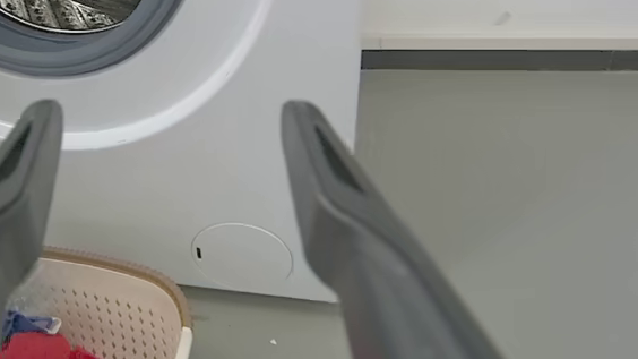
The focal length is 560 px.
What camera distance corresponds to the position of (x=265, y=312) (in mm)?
716

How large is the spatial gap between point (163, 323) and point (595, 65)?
0.939 m

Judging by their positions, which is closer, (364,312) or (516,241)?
(364,312)

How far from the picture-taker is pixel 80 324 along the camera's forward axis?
0.601 m

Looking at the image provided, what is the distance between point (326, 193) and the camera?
0.292 feet

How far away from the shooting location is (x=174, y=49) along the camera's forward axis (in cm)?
49.7

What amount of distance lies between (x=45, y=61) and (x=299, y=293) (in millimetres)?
389

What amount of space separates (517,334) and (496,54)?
0.584 meters

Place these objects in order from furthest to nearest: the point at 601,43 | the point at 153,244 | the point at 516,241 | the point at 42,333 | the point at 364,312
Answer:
the point at 601,43
the point at 516,241
the point at 153,244
the point at 42,333
the point at 364,312

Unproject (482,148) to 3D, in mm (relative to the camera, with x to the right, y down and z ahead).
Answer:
(246, -53, 978)

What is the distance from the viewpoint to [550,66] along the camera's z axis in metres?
1.152

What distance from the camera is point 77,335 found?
615mm

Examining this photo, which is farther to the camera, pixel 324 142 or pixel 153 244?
pixel 153 244

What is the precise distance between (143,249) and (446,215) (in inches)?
16.88

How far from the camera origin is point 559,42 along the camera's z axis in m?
1.118

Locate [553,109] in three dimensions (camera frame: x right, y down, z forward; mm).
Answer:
(383, -124, 1068)

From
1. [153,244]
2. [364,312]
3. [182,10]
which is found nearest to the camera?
[364,312]

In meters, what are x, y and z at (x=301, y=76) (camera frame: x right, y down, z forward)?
(-0.015, -0.089, 0.494)

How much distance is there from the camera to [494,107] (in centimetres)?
107.1

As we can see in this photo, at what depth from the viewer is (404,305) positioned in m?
0.077

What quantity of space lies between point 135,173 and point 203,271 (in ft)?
0.515

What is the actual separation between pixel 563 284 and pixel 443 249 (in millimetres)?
133

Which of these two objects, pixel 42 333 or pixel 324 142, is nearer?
pixel 324 142
